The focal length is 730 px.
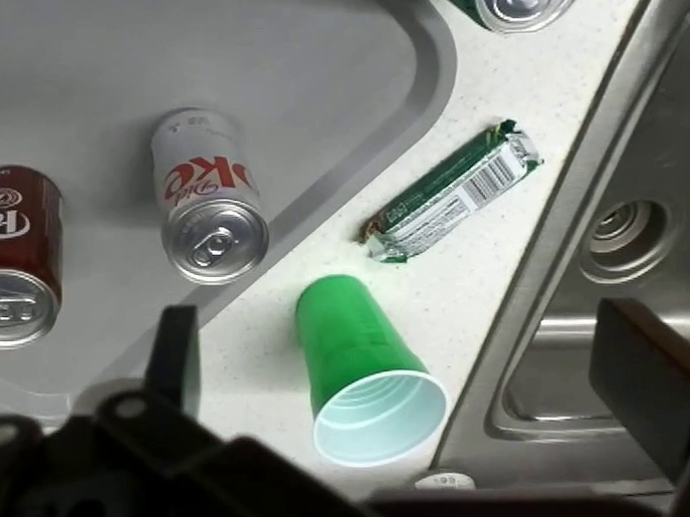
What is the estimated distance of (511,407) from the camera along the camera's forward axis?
0.73 metres

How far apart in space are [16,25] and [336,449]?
13.19 inches

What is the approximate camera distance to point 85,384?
0.54 m

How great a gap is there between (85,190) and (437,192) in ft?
0.76

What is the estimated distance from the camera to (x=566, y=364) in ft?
2.56

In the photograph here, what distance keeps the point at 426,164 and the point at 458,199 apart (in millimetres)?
33

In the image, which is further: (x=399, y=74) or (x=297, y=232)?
(x=297, y=232)

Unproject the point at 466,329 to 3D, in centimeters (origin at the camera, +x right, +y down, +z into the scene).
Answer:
(10.0, 6.0, 63.1)

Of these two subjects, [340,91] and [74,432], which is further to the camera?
[340,91]

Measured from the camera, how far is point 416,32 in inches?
17.40

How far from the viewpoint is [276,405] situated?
62.3 centimetres

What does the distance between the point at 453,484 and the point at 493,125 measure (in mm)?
374

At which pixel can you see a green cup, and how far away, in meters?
(353, 336), 0.492 meters

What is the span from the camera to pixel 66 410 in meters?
0.54

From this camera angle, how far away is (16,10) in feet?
1.22

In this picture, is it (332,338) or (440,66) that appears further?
(332,338)

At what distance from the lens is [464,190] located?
19.93 inches

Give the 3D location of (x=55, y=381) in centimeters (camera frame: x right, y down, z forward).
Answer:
(-21.9, 9.4, 53.5)
